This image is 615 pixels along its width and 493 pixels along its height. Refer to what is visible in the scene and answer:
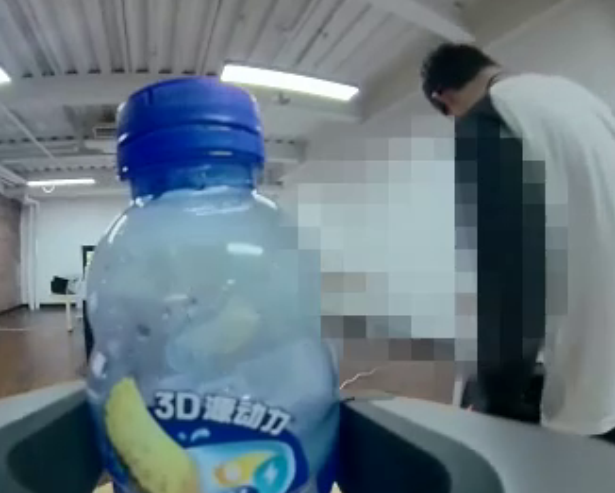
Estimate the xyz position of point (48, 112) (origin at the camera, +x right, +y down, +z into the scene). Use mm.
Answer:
(-3089, -1762, 2394)

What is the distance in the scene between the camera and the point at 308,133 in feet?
14.896

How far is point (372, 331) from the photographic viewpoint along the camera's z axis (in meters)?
3.704

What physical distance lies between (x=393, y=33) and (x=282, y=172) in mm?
3689

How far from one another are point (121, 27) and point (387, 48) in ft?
8.020

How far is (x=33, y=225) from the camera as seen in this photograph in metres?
3.909

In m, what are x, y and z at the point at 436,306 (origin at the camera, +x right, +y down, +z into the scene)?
(1.317, 0.590, 2.905)

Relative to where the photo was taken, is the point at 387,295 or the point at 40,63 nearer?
the point at 40,63

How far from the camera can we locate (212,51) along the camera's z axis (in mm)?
2297

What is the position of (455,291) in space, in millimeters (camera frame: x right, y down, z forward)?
(1407, 411, 2704)

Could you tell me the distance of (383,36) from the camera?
240.9 cm

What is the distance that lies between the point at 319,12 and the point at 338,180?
2.366m

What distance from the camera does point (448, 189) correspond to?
2694 mm

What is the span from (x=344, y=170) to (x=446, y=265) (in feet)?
6.320

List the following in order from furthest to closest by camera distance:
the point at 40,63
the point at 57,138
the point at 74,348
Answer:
the point at 57,138
the point at 74,348
the point at 40,63

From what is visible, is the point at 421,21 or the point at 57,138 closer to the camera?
the point at 421,21

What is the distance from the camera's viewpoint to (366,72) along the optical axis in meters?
3.007

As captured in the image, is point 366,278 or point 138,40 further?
point 366,278

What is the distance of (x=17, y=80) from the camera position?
5.442 feet

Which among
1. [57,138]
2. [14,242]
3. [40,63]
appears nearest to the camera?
[40,63]

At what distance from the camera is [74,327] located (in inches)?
121.67

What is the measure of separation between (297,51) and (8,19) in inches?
101.28

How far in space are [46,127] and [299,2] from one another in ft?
11.882
